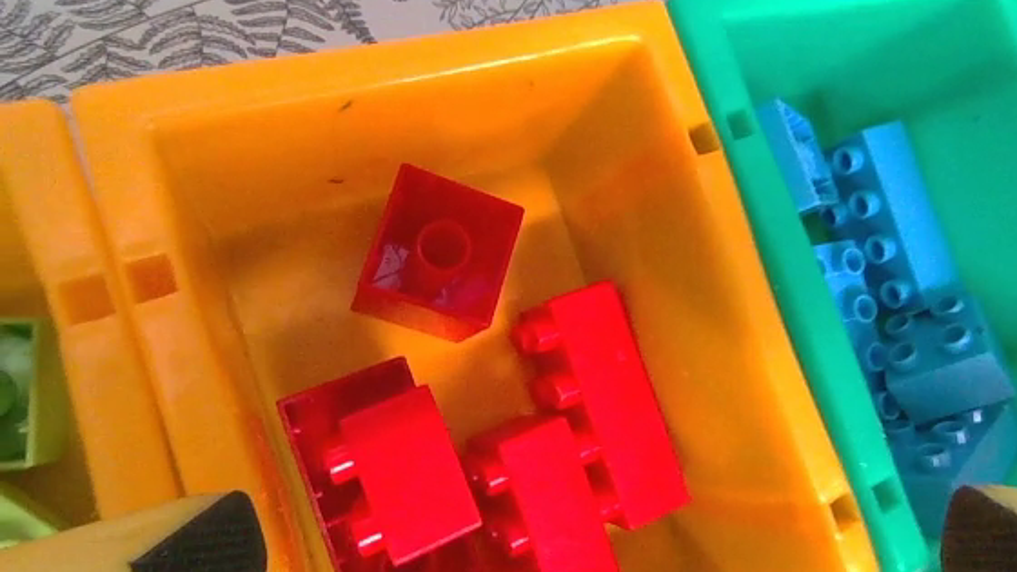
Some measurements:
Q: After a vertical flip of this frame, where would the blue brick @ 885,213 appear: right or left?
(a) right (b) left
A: (a)
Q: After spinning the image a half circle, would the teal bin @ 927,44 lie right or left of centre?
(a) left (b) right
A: (a)
